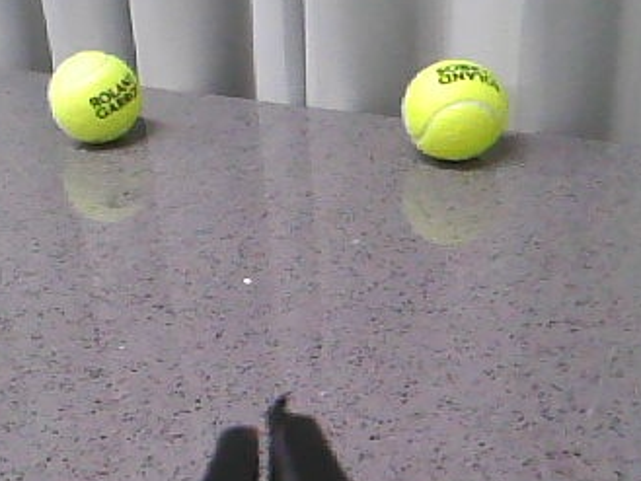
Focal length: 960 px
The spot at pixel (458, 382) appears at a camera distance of 44.0 cm.
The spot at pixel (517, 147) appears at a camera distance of 68.4 cm.
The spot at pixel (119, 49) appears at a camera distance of 83.4 cm.
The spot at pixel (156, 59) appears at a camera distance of 81.3 cm.
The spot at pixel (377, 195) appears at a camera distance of 62.0 cm.
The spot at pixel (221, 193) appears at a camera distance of 63.1 cm.
